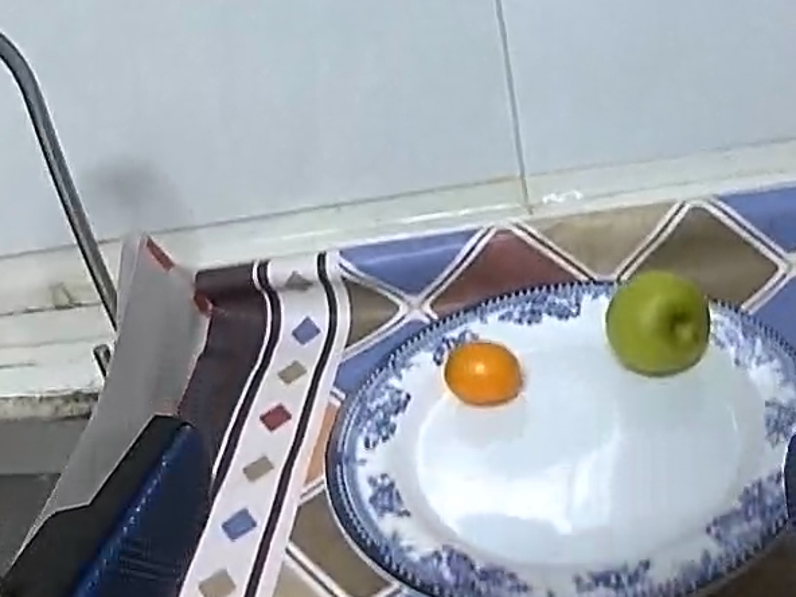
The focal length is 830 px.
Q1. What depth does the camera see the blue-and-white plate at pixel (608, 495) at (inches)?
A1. 12.8

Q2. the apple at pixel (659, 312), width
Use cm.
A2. 4.9

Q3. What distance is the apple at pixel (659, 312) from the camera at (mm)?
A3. 371

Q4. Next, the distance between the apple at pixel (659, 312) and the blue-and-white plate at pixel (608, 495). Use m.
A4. 0.089

